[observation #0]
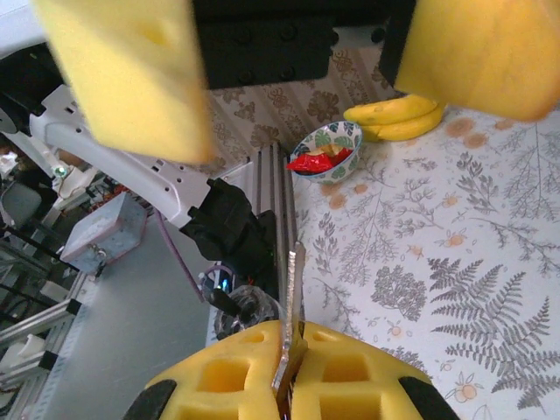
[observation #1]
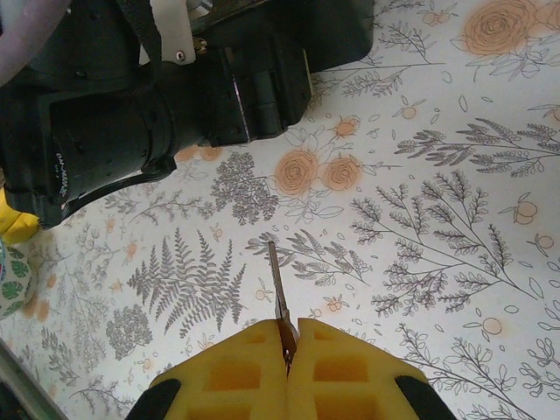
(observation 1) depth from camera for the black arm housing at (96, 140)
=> 0.160m
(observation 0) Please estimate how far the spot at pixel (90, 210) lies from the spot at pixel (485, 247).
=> 1.089m
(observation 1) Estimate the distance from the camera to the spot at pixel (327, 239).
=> 0.256m
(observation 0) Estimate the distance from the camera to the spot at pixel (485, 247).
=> 0.354m
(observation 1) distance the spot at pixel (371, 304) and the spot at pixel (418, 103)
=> 0.145m
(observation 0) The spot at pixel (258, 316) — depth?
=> 0.314m
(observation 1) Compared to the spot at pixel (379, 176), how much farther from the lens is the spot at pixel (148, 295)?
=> 0.099m
